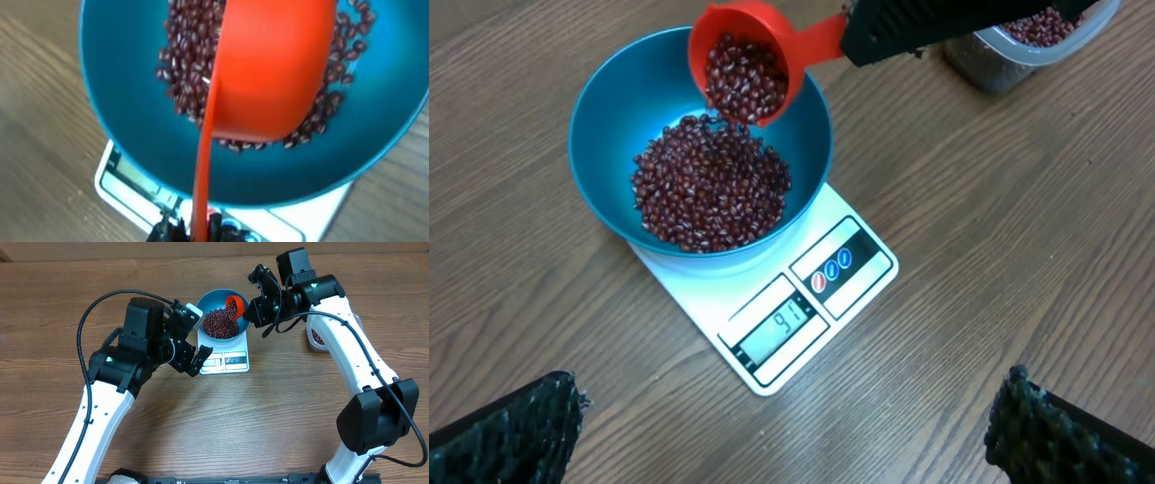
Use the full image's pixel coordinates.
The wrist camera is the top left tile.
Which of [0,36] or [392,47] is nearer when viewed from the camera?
[392,47]

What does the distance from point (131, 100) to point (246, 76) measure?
0.14 metres

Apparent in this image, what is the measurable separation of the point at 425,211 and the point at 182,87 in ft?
0.50

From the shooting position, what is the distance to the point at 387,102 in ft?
0.65

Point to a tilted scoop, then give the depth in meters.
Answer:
[273,36], 0.102 meters

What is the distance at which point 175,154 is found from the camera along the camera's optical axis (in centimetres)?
22.3

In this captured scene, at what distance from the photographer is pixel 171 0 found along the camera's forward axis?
25.4cm

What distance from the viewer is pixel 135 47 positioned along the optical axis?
0.800 ft

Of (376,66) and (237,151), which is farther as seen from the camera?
(237,151)

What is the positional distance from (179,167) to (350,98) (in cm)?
9.4

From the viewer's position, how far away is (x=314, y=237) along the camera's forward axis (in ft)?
0.82

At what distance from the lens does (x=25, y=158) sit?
0.36 m

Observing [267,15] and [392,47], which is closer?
[267,15]

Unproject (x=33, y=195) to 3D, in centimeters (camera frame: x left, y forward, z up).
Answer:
(14.7, 35.6, -6.0)

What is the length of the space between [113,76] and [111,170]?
102 mm

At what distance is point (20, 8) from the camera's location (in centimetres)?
36.8

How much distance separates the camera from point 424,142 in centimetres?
24.8

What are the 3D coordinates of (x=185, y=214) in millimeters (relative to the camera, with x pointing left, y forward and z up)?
(19, 283, -59)
